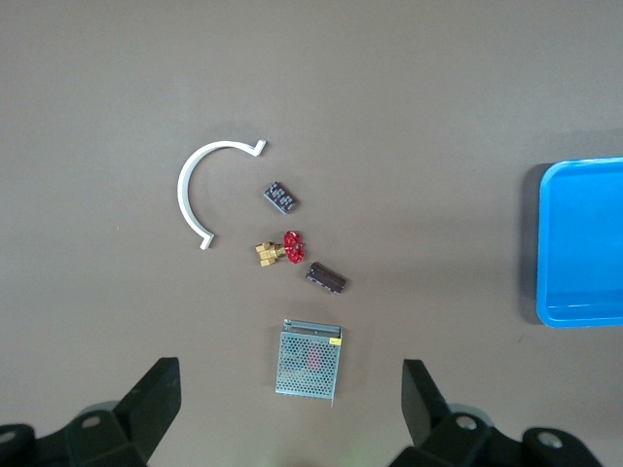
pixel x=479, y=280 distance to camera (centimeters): 62.2
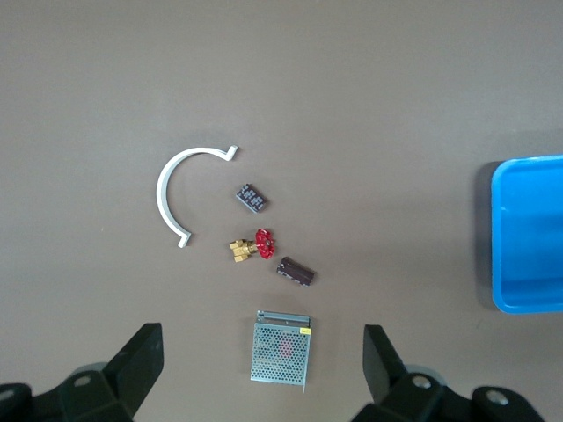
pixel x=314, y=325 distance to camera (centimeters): 62.6
